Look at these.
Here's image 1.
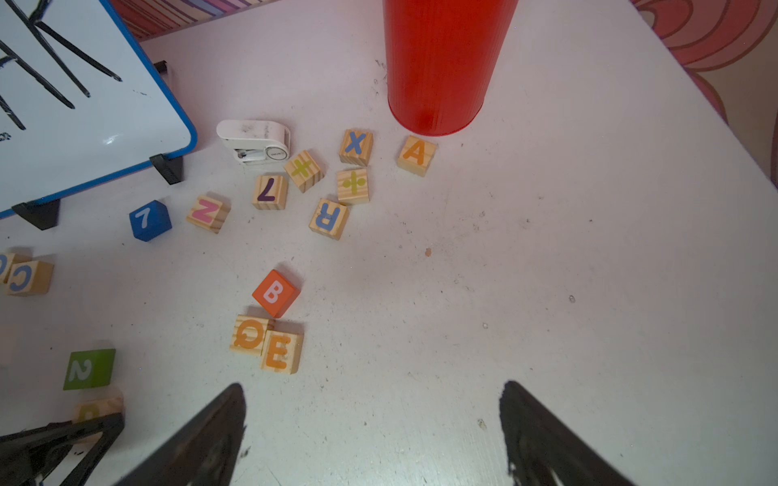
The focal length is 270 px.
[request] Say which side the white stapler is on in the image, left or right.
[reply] left
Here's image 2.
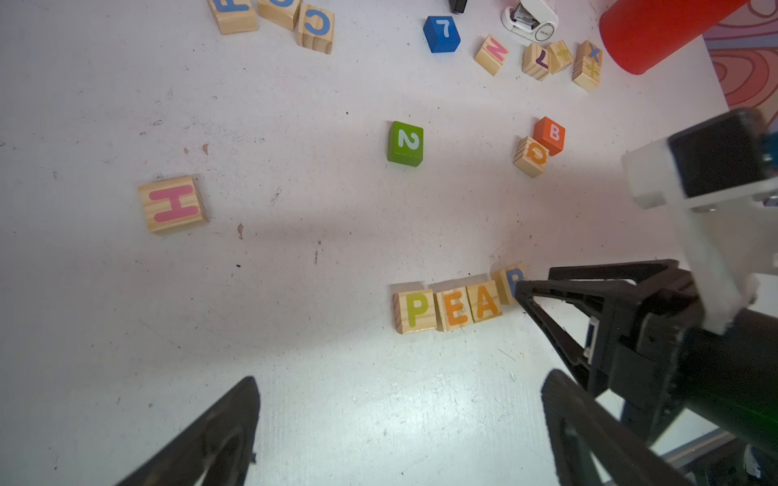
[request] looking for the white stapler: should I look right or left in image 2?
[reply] right
